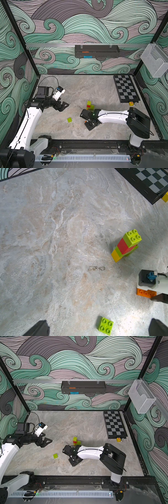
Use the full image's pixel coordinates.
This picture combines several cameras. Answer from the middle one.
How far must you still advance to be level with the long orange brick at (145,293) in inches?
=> 7.6 inches.
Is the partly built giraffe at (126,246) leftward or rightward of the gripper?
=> Right.
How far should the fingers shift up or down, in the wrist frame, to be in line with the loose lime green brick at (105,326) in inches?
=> Down by 6.9 inches.
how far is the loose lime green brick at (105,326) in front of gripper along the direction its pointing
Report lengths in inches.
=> 4.7 inches.
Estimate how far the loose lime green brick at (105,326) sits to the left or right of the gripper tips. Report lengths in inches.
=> Right by 0.8 inches.
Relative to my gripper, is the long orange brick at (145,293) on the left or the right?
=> Right.
